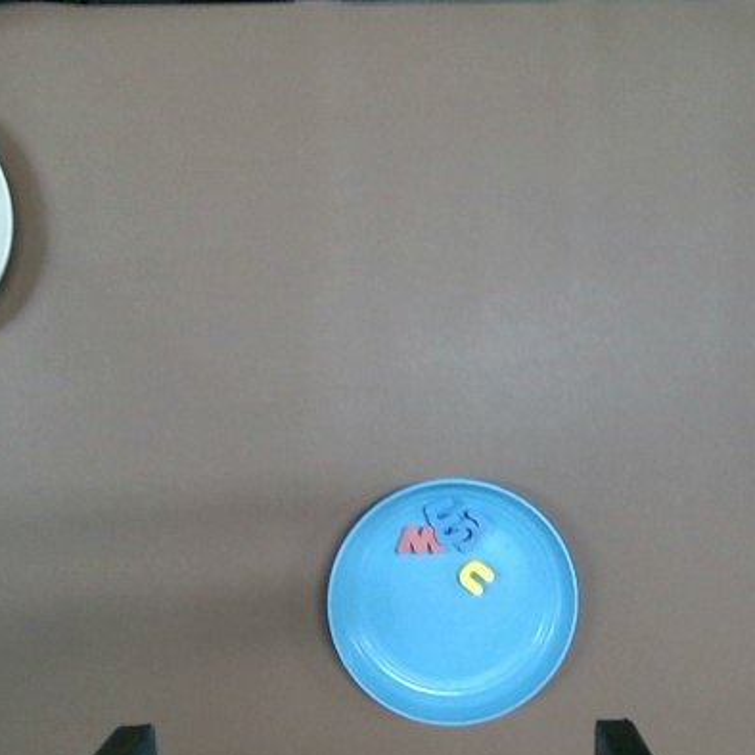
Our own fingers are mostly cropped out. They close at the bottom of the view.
> the blue plate at (451, 579) less than 20 cm from the end effector fingertips
Return a boolean.
False
